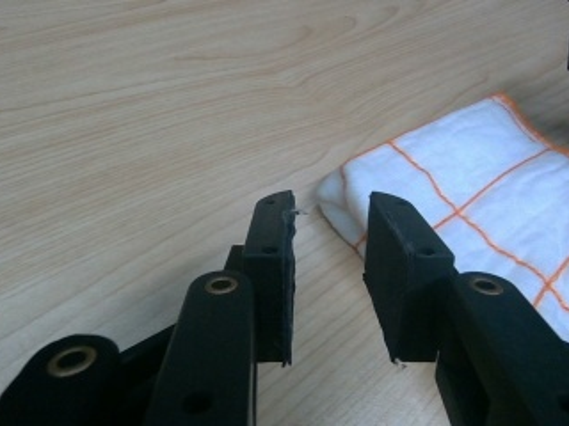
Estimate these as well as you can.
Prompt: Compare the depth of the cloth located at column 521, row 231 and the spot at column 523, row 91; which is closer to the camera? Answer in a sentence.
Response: The cloth located at column 521, row 231 is closer to the camera.

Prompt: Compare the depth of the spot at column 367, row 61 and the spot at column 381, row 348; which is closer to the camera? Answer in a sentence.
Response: The spot at column 381, row 348 is closer to the camera.

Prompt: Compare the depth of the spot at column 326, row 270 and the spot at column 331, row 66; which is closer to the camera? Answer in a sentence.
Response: The spot at column 326, row 270 is closer to the camera.

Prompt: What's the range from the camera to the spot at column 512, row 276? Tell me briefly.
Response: Close to 14.4 centimeters.

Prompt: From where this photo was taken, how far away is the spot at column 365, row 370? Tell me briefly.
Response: 13.8 centimeters, roughly.

